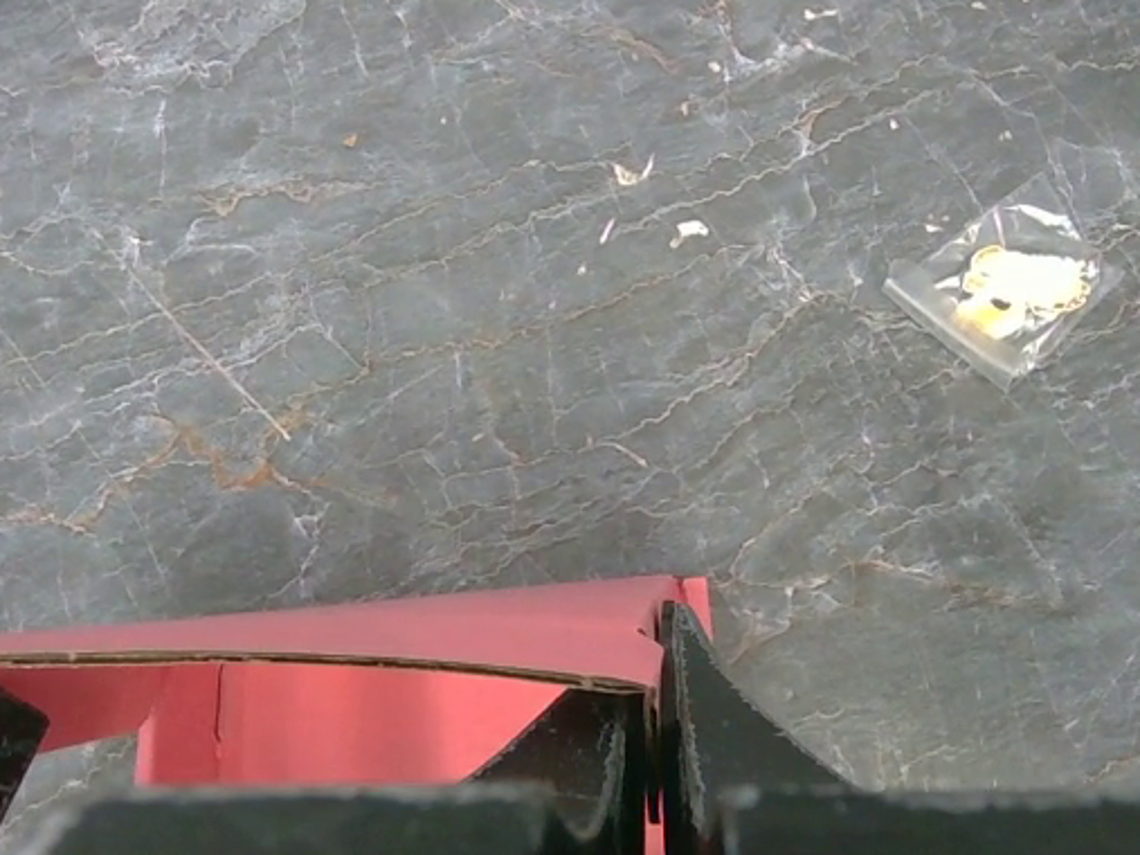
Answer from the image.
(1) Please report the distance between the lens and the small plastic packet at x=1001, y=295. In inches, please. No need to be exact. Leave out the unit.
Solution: 9
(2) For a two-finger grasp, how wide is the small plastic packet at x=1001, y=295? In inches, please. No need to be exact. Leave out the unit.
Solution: 2
